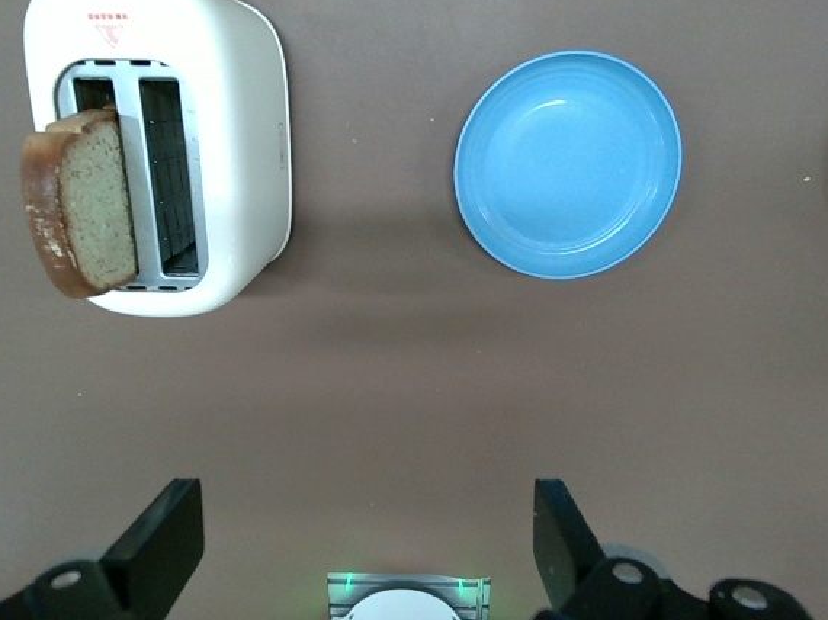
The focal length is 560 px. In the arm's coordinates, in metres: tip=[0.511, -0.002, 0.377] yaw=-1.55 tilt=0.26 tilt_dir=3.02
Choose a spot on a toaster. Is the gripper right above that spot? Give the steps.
Toaster: at (186, 60)
Going straight down, the gripper lands at: (408, 204)
Error right in the image ~ -0.127 m
Error up in the image ~ 0.127 m
Image right, in the arm's axes = (cos(yaw), sin(yaw)) = (cos(-1.55), sin(-1.55)) = (0.021, -1.000)
Image up, in the arm's axes = (-sin(yaw), cos(yaw)) = (1.000, 0.021)
Move = error right * image right + error up * image up = -0.127 * (0.021, -1.000) + 0.127 * (1.000, 0.021) = (0.124, 0.130) m
Goal = tip + move = (0.511, -0.002) + (0.124, 0.130) = (0.635, 0.128) m
Distance to move = sqrt(0.124**2 + 0.130**2) = 0.180 m
Lined up (within 0.02 m)? 0.180 >= 0.02, so no
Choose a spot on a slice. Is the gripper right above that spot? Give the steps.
Slice: at (76, 198)
Going straight down, the gripper lands at: (408, 204)
Error right in the image ~ -0.178 m
Error up in the image ~ 0.055 m
Image right, in the arm's axes = (cos(yaw), sin(yaw)) = (cos(-1.55), sin(-1.55)) = (0.021, -1.000)
Image up, in the arm's axes = (-sin(yaw), cos(yaw)) = (1.000, 0.021)
Move = error right * image right + error up * image up = -0.178 * (0.021, -1.000) + 0.055 * (1.000, 0.021) = (0.051, 0.179) m
Goal = tip + move = (0.511, -0.002) + (0.051, 0.179) = (0.562, 0.177) m
Distance to move = sqrt(0.051**2 + 0.179**2) = 0.186 m
Lined up (within 0.02 m)? 0.186 >= 0.02, so no
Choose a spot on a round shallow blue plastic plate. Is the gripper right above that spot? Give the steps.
Round shallow blue plastic plate: at (567, 173)
Going straight down, the gripper lands at: (408, 204)
Error right in the image ~ 0.145 m
Error up in the image ~ 0.027 m
Image right, in the arm's axes = (cos(yaw), sin(yaw)) = (cos(-1.55), sin(-1.55)) = (0.021, -1.000)
Image up, in the arm's axes = (-sin(yaw), cos(yaw)) = (1.000, 0.021)
Move = error right * image right + error up * image up = 0.145 * (0.021, -1.000) + 0.027 * (1.000, 0.021) = (0.030, -0.144) m
Goal = tip + move = (0.511, -0.002) + (0.030, -0.144) = (0.541, -0.146) m
Distance to move = sqrt(0.030**2 + (-0.144)**2) = 0.147 m
Lined up (within 0.02 m)? 0.147 >= 0.02, so no
